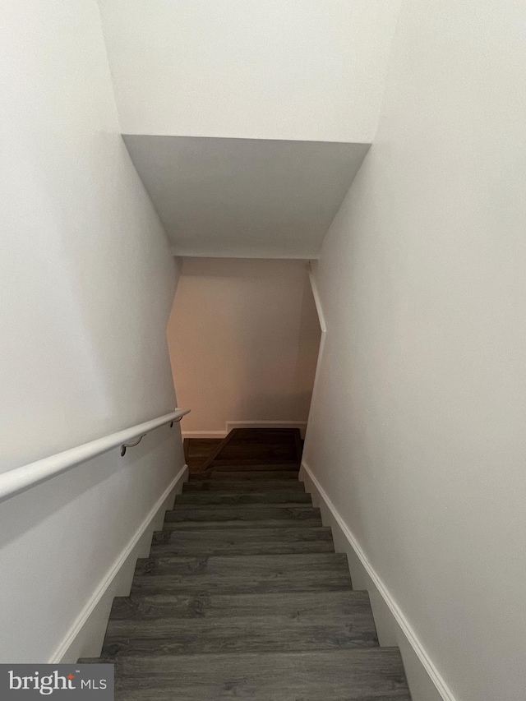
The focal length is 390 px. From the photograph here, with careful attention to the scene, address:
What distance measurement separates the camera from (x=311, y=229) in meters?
3.02

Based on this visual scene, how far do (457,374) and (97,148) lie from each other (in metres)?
1.58

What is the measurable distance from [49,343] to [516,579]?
4.68 feet

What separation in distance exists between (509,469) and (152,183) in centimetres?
225

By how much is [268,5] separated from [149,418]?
217 cm

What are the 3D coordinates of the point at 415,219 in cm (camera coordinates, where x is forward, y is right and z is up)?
(146, 57, 49)

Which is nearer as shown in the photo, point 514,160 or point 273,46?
point 514,160

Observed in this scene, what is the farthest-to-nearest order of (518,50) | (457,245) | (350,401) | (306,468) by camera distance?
(306,468) > (350,401) > (457,245) > (518,50)

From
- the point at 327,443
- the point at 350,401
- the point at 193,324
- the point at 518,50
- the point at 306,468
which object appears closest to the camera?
the point at 518,50

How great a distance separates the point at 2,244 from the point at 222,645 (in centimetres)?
176

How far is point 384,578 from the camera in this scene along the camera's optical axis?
1.78 m

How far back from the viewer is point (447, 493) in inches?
48.9

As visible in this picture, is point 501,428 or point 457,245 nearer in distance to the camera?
point 501,428

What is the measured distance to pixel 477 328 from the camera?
1082 mm

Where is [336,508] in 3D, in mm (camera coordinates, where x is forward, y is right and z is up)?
(2639, 498, -1069)

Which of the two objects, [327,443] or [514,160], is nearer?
[514,160]

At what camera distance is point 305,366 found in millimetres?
5711

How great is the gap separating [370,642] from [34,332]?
1.91 metres

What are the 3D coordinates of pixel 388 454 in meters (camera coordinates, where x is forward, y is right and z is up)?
(1.72, 0.55, -0.46)

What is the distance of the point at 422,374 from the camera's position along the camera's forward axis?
1.40m

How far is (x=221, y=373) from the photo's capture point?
575 cm

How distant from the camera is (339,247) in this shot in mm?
2684

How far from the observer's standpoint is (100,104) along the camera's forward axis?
1.60 metres
